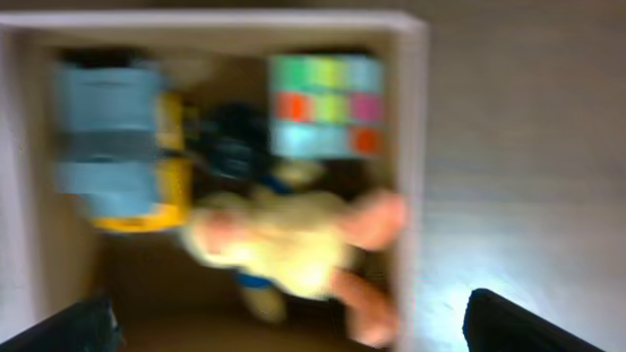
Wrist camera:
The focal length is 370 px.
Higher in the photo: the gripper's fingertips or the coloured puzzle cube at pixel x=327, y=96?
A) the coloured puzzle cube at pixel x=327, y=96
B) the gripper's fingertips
A)

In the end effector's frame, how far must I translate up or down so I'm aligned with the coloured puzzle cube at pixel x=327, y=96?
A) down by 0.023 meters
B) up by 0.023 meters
B)

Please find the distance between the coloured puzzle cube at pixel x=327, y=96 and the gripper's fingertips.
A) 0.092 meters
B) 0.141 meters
B)

